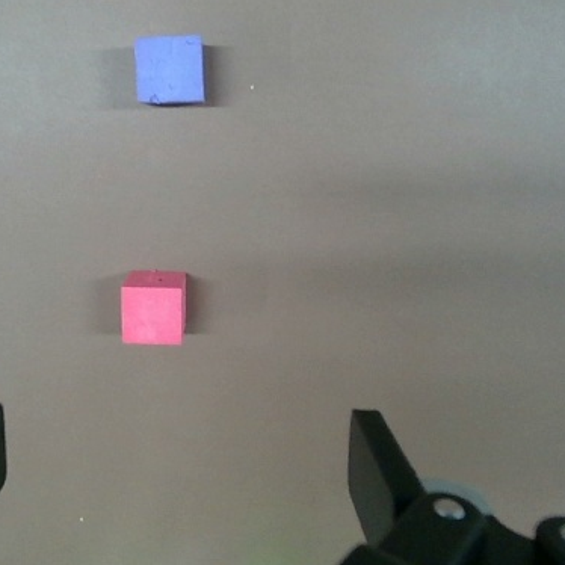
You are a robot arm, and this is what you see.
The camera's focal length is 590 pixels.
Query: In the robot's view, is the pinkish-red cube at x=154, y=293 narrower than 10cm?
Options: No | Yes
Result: Yes
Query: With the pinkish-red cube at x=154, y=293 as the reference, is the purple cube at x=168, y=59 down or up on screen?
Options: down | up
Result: up
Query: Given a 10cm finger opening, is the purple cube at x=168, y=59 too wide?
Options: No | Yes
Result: No
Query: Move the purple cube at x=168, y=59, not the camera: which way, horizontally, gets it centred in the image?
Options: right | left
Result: right
